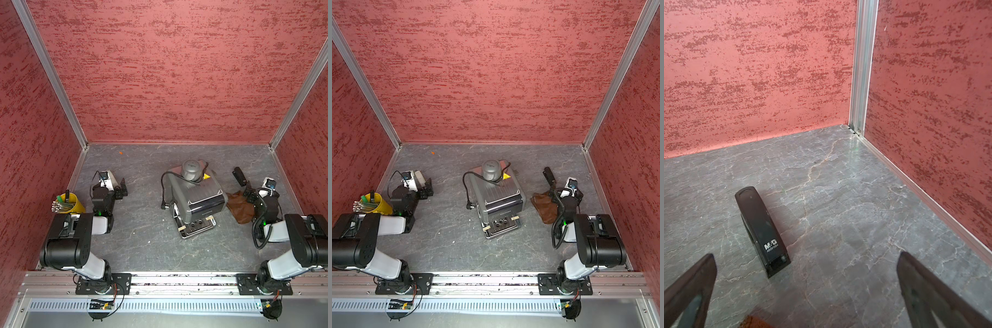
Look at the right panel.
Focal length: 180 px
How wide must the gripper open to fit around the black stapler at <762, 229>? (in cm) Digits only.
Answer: 3
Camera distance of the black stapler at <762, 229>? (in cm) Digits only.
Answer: 21
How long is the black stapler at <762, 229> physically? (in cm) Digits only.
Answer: 11
